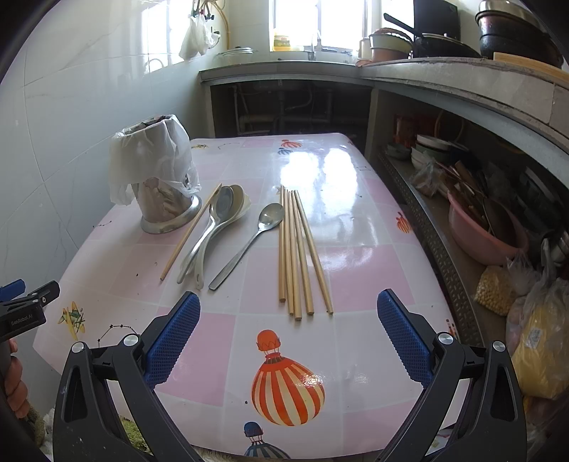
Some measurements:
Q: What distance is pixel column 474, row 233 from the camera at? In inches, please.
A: That's 14.5 in.
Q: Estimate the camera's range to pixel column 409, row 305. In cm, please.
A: I'd say 21.4 cm.
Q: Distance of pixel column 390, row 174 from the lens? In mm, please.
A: Roughly 846 mm.
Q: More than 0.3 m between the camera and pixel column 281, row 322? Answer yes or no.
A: No
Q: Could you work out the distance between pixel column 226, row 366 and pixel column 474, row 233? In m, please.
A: My estimate is 0.533 m.
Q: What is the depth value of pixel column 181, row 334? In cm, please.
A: That's 8.7 cm.
